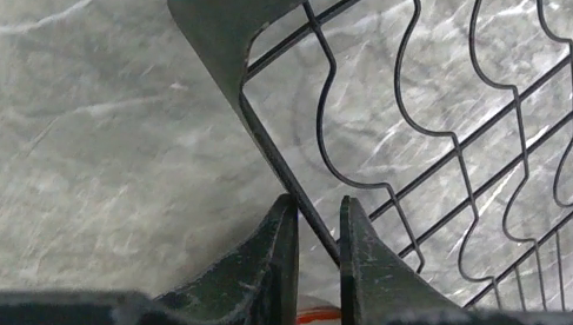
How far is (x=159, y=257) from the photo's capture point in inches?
7.99

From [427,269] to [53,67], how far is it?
23.0 cm

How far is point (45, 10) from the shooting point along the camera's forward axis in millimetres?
141

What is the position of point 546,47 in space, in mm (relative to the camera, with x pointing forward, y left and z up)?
(243, -133, 59)

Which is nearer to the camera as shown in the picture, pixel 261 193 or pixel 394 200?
pixel 261 193

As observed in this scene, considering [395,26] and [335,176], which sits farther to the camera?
[335,176]

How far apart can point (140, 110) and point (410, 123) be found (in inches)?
4.64

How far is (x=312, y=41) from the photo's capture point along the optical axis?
0.182 metres

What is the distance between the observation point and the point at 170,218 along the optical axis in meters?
0.196

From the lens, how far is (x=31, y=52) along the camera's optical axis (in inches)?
5.72

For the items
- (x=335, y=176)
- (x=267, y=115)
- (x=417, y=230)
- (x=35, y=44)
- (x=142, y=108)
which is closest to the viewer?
(x=35, y=44)

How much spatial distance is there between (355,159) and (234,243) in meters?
0.063

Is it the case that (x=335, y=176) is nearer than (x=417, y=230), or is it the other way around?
(x=335, y=176)

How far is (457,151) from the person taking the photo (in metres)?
0.253

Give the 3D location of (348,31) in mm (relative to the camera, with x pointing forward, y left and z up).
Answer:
(186, -24, 49)

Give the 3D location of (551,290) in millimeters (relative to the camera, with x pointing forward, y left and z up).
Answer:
(406, -223, -108)

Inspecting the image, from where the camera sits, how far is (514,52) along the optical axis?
23.4cm

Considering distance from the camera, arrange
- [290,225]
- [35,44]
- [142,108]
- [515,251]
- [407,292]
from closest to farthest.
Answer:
[407,292]
[290,225]
[35,44]
[142,108]
[515,251]

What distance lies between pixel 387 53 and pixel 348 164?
2.04 inches

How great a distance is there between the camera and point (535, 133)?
0.279m

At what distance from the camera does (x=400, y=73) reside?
8.23 inches

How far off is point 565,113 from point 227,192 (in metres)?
0.208

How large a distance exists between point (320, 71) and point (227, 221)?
0.233 ft
